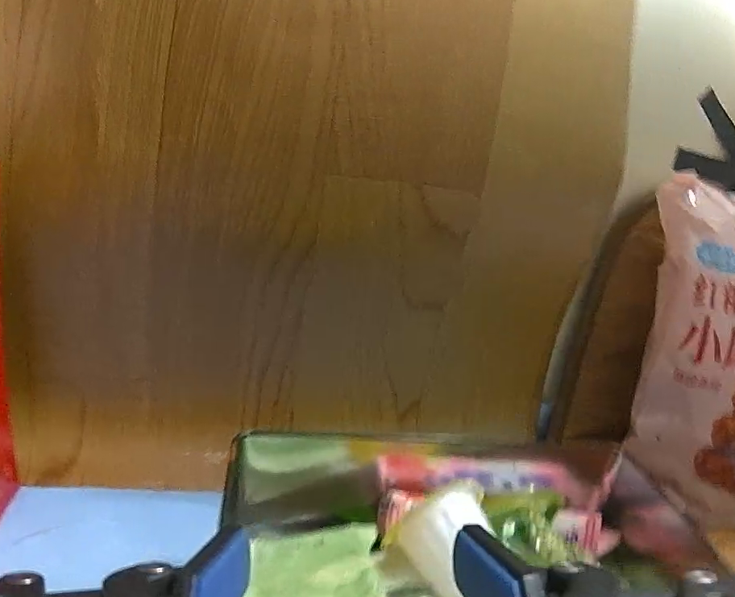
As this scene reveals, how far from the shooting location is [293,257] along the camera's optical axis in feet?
1.116

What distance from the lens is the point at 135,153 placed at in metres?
0.299

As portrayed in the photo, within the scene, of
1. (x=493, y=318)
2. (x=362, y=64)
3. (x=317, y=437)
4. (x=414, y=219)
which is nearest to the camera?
(x=317, y=437)

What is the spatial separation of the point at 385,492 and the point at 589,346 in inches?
8.40

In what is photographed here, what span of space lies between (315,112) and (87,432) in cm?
23.8

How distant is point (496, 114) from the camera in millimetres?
323

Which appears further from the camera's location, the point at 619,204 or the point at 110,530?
the point at 619,204

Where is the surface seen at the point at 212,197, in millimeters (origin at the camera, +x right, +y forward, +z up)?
(-83, 317, 56)

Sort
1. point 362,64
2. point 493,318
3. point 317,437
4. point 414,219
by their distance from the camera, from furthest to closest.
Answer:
point 493,318, point 414,219, point 362,64, point 317,437

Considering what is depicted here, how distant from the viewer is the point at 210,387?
1.187ft

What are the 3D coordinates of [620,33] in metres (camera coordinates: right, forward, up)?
(0.153, 0.322, 0.169)

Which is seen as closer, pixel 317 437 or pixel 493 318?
pixel 317 437

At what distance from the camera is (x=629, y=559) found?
0.259 metres

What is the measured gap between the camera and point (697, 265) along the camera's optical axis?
348 millimetres

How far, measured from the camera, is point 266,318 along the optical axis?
0.354m

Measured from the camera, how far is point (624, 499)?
28.5cm

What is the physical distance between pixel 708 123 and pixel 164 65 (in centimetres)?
36.8

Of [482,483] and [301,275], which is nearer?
[482,483]

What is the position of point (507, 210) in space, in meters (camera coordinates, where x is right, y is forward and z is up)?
(0.082, 0.349, 0.054)

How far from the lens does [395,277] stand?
0.358 metres

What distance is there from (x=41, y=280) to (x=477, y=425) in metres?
0.314

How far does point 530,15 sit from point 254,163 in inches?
6.96

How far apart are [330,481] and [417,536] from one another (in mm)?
62
